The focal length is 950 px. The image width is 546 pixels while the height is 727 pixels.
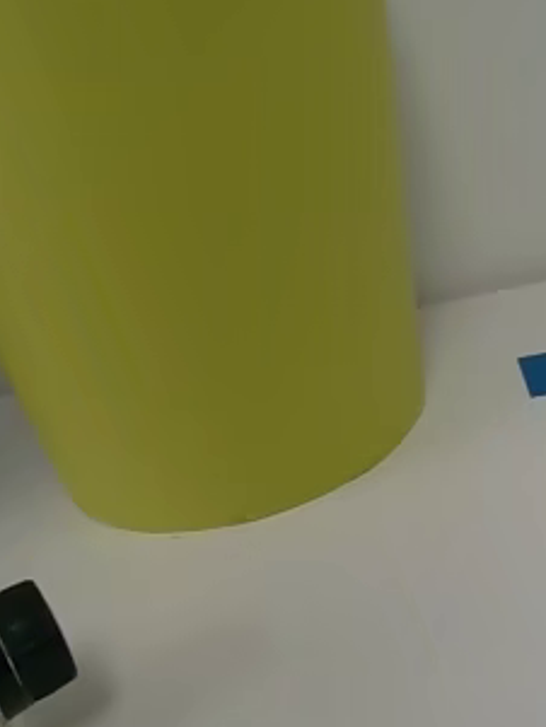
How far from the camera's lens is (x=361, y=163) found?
325 millimetres

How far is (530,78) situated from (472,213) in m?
0.072

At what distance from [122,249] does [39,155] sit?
0.122 feet

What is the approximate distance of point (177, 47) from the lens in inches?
10.91

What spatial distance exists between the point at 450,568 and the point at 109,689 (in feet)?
0.359

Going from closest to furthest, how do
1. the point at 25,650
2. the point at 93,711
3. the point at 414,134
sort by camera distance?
1. the point at 25,650
2. the point at 93,711
3. the point at 414,134

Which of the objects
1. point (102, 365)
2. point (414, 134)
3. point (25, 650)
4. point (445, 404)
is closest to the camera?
point (25, 650)

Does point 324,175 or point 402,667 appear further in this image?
point 324,175

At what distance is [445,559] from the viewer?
0.985ft

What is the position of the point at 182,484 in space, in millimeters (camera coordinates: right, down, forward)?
(-32, 43, 344)

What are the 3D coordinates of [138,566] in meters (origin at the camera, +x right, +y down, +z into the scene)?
(-0.047, 0.072, 0.341)

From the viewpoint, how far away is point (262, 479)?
13.55 inches

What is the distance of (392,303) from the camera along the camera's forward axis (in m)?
0.356

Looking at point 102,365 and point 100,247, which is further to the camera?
point 102,365

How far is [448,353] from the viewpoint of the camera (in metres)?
0.437

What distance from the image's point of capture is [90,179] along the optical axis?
29.3cm

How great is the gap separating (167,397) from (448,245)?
8.65 inches

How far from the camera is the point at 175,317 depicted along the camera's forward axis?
315 mm

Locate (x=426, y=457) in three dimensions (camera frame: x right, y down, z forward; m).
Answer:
(0.059, 0.036, 0.359)

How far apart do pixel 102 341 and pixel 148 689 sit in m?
0.113

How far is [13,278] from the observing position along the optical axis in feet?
1.053

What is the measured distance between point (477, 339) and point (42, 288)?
0.214 meters

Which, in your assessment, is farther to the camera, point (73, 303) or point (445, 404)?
point (445, 404)
